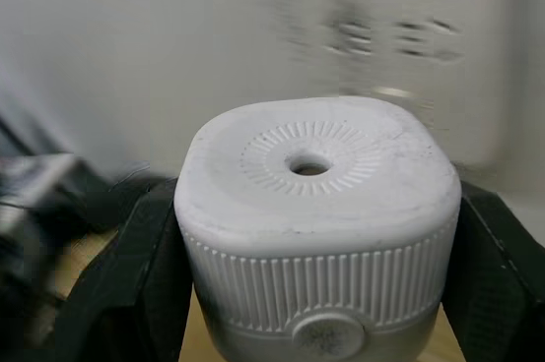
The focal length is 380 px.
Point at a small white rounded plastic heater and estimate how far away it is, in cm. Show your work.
Location: (318, 204)
Edge pixels: (184, 239), (452, 239)
Apparent size = 452 − 184 = 268 px
Actual size ≈ 4.9 cm
Distance = focal length × actual size ÷ apparent size = 380 × 4.9 ÷ 268 = 6.9 cm
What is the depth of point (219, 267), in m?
0.07
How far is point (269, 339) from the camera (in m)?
0.07
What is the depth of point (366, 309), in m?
0.07
